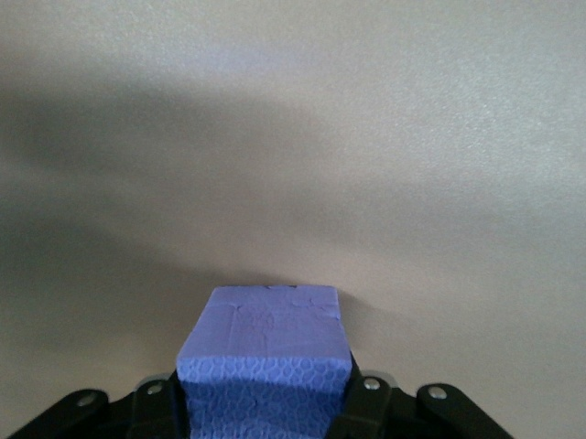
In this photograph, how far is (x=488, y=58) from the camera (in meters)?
0.139

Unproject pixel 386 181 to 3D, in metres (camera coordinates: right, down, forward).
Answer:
(0.040, -0.017, 0.154)

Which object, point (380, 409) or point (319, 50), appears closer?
point (380, 409)

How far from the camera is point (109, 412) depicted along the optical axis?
108 millimetres

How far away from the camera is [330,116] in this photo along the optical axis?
148 millimetres

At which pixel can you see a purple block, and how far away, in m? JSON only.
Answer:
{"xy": [264, 361], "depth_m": 0.111}

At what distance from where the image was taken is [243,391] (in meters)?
0.113

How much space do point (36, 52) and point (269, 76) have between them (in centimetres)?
9.8

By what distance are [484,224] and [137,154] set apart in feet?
0.516

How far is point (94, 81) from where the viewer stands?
14.8 centimetres

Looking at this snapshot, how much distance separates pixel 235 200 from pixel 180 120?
41 millimetres

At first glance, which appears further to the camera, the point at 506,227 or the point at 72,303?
the point at 72,303

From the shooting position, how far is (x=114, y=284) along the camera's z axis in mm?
174

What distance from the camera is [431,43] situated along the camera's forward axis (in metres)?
0.139

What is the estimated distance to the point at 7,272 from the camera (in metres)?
0.174

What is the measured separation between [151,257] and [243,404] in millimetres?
86

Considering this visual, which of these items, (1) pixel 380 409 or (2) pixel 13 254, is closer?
(1) pixel 380 409

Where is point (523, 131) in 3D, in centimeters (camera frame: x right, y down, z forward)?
(9.5, -3.7, 14.6)
